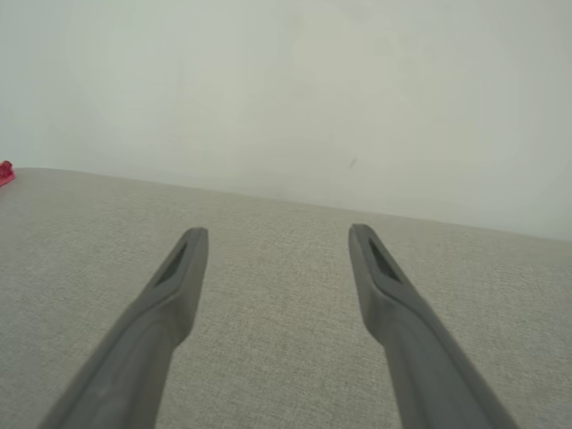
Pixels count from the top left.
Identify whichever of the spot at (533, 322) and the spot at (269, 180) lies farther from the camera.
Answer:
The spot at (269, 180)
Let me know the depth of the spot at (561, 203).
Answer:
~45.3 cm
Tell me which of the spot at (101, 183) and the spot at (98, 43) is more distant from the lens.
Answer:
The spot at (98, 43)
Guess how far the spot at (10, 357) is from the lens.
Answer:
~21.4 cm
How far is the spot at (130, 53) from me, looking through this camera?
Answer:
~57.5 cm
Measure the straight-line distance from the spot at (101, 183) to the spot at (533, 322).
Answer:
~48.6 cm
